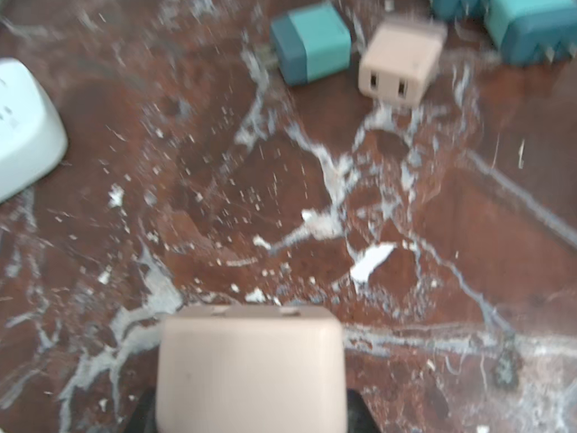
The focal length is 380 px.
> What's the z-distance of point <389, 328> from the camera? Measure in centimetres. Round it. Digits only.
18
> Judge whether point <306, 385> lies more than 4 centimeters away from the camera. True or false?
true
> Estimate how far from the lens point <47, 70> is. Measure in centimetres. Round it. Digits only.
30
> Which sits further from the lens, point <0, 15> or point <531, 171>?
point <0, 15>
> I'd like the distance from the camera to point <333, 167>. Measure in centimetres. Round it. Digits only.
23
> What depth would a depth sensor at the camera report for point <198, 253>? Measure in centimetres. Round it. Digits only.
21
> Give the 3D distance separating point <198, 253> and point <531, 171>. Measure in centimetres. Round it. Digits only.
19
